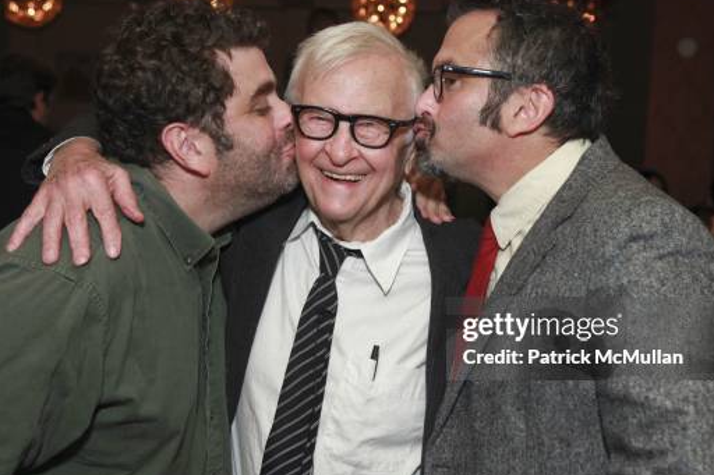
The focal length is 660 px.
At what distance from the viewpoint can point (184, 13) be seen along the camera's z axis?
168 cm

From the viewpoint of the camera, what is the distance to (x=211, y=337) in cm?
162

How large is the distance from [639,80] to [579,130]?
614cm

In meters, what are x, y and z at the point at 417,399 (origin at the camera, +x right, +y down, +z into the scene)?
(0.15, 0.39, 1.60)

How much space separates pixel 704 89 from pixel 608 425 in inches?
260

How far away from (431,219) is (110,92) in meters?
0.91

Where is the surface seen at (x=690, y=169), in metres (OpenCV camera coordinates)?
(3.42, -0.70, 6.68)

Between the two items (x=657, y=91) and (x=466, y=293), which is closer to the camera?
(x=466, y=293)

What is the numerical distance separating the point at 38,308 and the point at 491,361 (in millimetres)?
852

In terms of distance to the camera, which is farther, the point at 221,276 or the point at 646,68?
the point at 646,68

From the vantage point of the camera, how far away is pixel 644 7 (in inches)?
273

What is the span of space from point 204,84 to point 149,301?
0.57 meters

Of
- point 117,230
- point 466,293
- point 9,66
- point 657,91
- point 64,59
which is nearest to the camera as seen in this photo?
point 117,230

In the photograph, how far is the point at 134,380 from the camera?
4.32 feet

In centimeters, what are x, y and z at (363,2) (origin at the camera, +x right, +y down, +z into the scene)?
(6, -211, 592)

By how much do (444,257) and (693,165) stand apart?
19.6 feet

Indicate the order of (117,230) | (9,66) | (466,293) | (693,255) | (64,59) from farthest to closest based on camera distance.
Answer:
(64,59) > (9,66) > (466,293) > (117,230) > (693,255)

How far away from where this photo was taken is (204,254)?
150 cm

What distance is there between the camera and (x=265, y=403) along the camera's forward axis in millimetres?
1656

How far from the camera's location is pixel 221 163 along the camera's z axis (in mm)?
1649

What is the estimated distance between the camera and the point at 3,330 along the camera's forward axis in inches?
45.1

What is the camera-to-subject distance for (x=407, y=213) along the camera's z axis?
185cm

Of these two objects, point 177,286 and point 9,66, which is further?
point 9,66
